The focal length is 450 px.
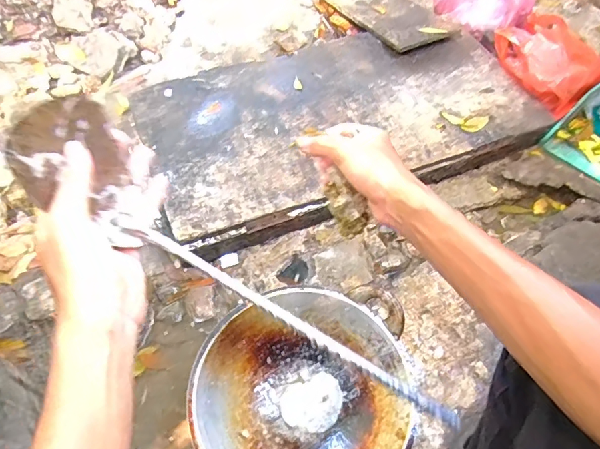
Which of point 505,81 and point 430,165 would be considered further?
point 505,81

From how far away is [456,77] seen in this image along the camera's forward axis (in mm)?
1092

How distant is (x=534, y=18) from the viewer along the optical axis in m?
1.127

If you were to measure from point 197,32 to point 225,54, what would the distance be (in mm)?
113

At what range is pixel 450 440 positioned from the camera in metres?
0.711

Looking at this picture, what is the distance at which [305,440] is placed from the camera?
71.0cm

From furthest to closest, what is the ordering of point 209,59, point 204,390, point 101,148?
point 209,59
point 204,390
point 101,148

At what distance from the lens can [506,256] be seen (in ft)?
1.107

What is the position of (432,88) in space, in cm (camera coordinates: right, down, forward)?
(31.7, -32.6, 107.2)

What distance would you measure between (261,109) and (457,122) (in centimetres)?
44.7

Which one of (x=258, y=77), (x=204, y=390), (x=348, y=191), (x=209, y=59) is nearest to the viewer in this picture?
(x=348, y=191)

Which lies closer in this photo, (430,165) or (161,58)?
(430,165)

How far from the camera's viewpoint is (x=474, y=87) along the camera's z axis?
1079 millimetres

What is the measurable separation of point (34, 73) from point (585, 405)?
1.350 meters

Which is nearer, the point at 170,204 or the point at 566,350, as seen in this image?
the point at 566,350

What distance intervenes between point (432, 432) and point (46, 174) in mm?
680

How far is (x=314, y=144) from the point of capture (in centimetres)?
43.0

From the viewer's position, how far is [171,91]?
3.438 ft

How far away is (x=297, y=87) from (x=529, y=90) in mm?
546

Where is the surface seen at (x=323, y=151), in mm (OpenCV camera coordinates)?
(22, -69, 424)

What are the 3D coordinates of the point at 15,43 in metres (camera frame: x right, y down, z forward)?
(-0.778, -0.496, 1.243)

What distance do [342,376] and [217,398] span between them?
8.31 inches

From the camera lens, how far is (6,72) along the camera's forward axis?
1.182 m
